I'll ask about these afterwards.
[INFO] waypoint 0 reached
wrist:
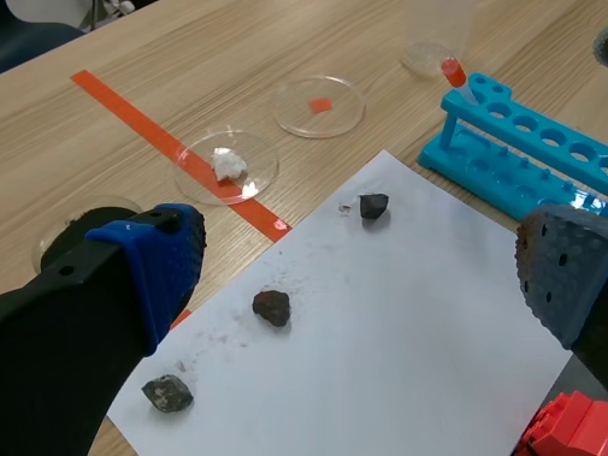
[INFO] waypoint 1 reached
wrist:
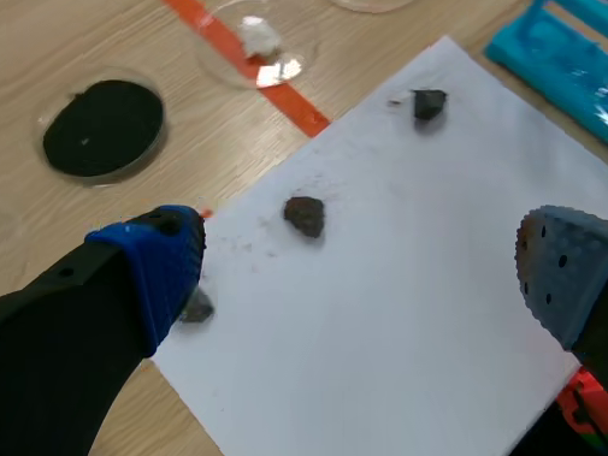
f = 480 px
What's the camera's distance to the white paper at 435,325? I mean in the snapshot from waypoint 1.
27 centimetres
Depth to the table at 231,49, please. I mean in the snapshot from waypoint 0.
53 centimetres
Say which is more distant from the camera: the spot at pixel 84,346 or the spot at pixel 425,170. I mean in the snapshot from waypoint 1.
the spot at pixel 425,170
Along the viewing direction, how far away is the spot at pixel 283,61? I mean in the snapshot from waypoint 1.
35 centimetres
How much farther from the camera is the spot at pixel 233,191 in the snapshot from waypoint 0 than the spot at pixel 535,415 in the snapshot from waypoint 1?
15 centimetres
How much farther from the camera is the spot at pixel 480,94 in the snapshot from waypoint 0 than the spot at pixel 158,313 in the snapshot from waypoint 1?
26 centimetres
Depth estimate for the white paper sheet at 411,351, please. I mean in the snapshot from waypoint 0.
32 centimetres
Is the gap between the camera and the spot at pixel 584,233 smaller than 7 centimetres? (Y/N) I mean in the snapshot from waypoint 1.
N
